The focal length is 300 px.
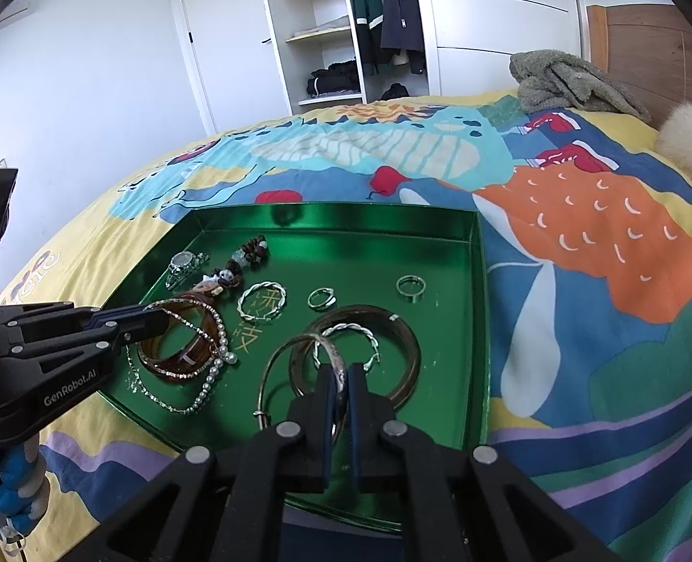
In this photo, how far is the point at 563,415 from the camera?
107 mm

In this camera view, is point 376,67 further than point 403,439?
Yes

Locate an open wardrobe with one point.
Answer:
[326, 34]

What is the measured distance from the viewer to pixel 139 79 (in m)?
1.357

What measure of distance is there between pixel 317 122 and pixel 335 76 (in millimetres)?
892

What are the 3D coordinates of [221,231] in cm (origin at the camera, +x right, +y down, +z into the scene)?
(-14.1, -5.7, 30.8)

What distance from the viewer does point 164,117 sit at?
169.5 centimetres

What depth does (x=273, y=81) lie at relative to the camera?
1709 millimetres

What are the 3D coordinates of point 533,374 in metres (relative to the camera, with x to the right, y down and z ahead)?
(0.102, 0.049, 0.129)

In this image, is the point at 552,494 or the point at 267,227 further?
the point at 267,227

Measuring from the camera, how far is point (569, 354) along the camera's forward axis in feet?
0.415

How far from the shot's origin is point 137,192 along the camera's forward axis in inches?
22.00

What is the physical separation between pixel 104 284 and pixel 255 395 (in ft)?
0.955

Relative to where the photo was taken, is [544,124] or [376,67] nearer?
[544,124]

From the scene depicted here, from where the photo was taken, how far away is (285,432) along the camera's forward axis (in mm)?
72

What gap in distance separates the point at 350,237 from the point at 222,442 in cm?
19.2

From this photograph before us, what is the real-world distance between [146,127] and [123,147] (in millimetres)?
250

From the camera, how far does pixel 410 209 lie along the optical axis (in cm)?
23.0
